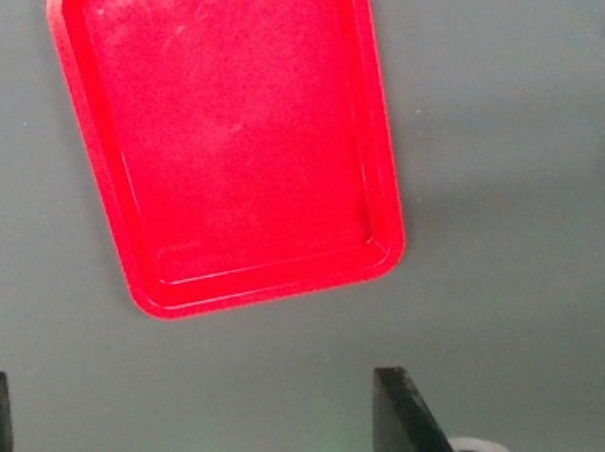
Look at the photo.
forward fingertip travel left to the red tray at x=228, y=104 = 41.2 centimeters
L/R offset from the fingertips to the red tray at x=228, y=104 = right by 0.6 centimeters
Hand cam up/down from the tool axis for the red tray at x=228, y=104 = up
